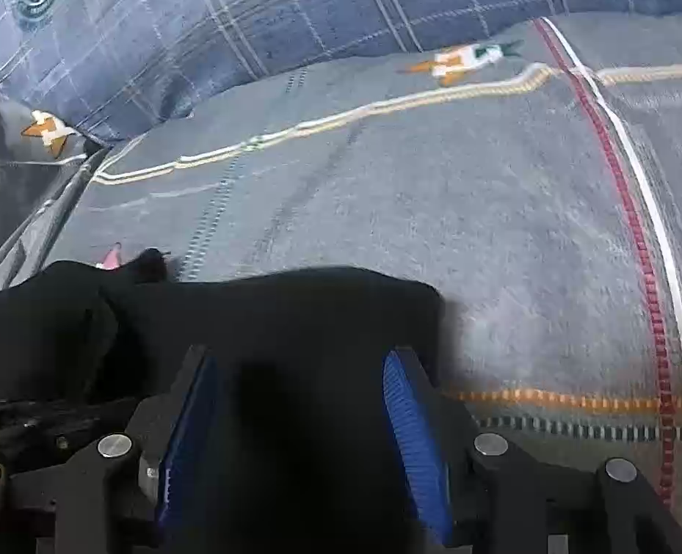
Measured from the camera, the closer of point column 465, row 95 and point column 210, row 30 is point column 465, row 95.
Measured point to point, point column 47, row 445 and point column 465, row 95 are 11.3 inches apart.
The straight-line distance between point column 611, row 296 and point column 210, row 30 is 17.2 inches.
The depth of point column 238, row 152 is 12.8 inches.
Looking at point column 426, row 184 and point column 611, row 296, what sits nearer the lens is point column 611, row 296.
